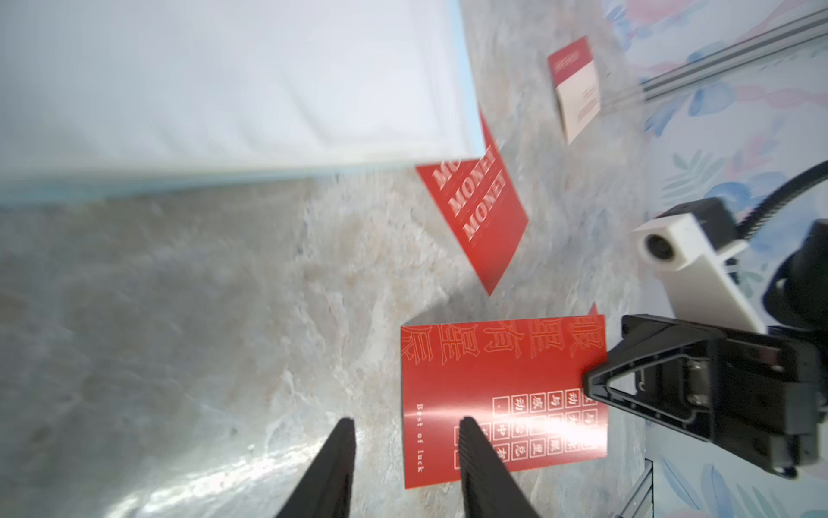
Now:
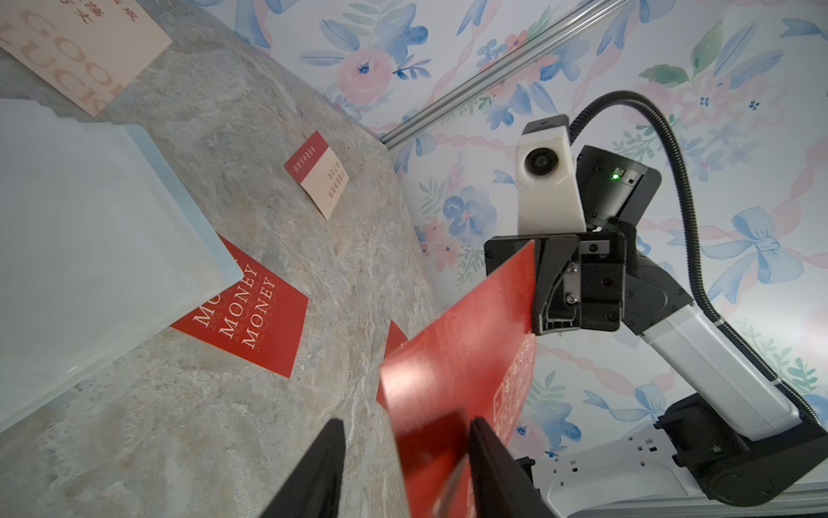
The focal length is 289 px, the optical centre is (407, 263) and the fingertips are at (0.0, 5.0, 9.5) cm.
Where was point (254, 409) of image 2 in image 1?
[453, 305]
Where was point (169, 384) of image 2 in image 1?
[398, 226]
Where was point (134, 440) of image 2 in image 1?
[360, 262]
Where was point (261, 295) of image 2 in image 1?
[492, 188]
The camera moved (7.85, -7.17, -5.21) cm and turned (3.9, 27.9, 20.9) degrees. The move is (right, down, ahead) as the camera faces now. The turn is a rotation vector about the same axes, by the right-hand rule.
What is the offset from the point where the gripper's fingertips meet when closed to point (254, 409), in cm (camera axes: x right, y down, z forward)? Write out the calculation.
In image 1: (453, 305)
Lens distortion: small, but non-square pixels can throw off triangulation
Estimated depth ≈ 25.3 cm
Right of the camera ≈ -13.4 cm
Down from the camera ≈ 11.9 cm
Offset = (right, down, depth) − fingertips = (-13.4, 11.9, 25.3) − (0.0, 5.0, 9.5) = (-13.4, 6.9, 15.8) cm
Between the fingers? no
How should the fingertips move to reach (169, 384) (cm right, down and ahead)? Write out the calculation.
In image 1: (398, 226)
Lens distortion: small, but non-square pixels can throw off triangulation
Estimated depth ≈ 20.6 cm
Right of the camera ≈ -17.0 cm
Down from the camera ≈ 8.0 cm
Offset = (right, down, depth) − fingertips = (-17.0, 8.0, 20.6) − (0.0, 5.0, 9.5) = (-17.0, 3.0, 11.1) cm
Between the fingers? no
